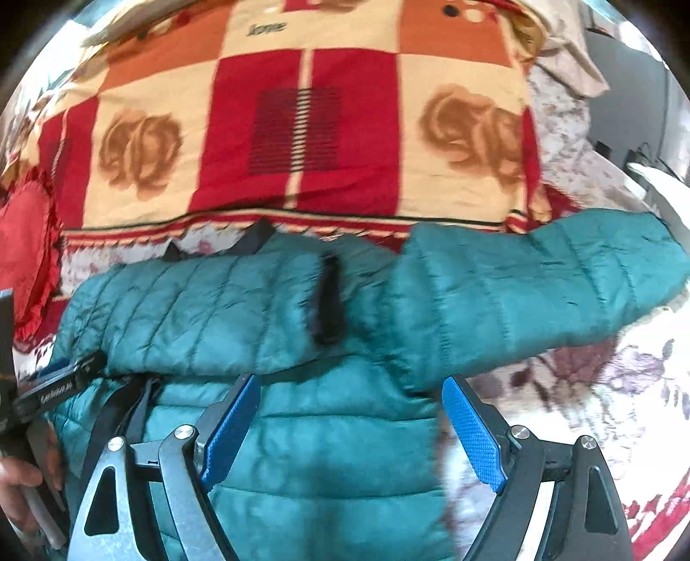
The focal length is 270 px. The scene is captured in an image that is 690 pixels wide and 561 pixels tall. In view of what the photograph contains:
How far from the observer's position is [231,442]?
7.7 cm

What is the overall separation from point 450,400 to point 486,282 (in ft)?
0.356

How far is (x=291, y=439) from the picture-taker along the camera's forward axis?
14.4 centimetres

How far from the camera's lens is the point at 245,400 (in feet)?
0.306

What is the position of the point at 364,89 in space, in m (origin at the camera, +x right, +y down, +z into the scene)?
(0.024, -0.302, 0.281)

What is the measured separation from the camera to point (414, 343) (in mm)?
163

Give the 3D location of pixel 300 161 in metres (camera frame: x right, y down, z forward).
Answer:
(-0.060, -0.187, 0.306)

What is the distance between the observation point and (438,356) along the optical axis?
0.155 meters

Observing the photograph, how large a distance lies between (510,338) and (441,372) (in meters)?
0.052

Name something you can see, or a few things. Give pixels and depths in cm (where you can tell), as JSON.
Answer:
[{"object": "green puffer jacket", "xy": [302, 432], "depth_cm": 14.7}, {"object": "floral bedspread", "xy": [603, 388]}, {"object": "sleeve", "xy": [534, 289], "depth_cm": 17.0}]

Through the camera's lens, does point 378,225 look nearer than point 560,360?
No

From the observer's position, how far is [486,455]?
0.066 m

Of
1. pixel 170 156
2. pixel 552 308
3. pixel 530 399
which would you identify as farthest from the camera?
pixel 170 156

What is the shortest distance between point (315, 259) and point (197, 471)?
20.1cm

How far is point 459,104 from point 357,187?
20.7 centimetres

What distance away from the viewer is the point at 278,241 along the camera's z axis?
1.033 ft

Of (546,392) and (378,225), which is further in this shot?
(378,225)

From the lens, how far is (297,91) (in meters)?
0.277
